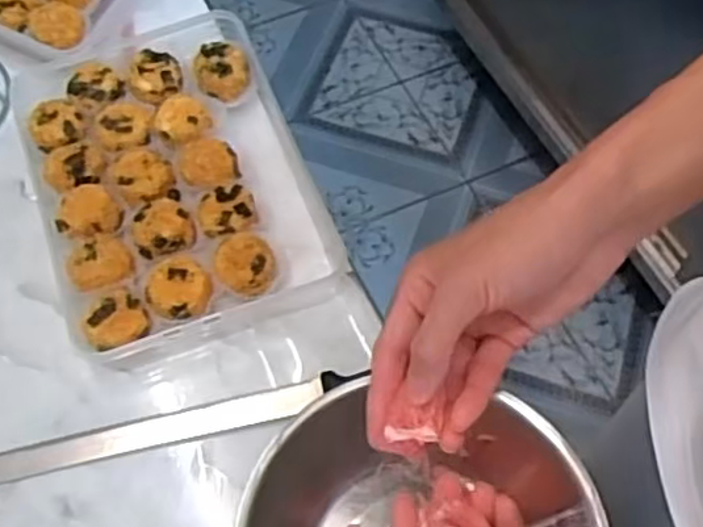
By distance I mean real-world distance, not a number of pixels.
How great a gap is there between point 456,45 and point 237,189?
1.300 meters

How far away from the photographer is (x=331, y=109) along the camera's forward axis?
1.756 meters

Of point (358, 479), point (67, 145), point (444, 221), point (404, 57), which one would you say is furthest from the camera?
point (404, 57)

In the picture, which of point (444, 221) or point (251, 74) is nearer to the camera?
point (251, 74)

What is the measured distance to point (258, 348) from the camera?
2.056 feet

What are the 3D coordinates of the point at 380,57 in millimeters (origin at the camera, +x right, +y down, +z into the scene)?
(64, -459, 1828)

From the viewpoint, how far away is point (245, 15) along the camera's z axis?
1876mm

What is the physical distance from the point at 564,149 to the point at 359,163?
413mm

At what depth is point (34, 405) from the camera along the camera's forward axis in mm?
608

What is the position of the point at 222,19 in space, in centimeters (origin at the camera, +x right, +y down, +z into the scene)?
(-11.6, -22.1, 74.4)

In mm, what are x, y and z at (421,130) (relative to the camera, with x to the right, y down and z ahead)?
(147, -280, 1734)

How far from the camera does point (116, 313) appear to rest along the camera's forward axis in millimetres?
607

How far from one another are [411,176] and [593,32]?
1.478 feet

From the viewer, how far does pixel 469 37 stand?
1704mm

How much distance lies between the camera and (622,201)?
1.282 feet

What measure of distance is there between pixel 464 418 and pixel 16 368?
0.370 meters

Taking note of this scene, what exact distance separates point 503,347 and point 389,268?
43.45 inches

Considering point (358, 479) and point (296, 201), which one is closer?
point (358, 479)

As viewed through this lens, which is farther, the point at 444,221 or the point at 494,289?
the point at 444,221

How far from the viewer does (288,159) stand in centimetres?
71.5

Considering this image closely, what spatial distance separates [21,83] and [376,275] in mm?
903

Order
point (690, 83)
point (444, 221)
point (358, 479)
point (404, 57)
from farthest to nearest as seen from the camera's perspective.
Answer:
point (404, 57)
point (444, 221)
point (358, 479)
point (690, 83)

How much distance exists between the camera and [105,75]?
712 mm
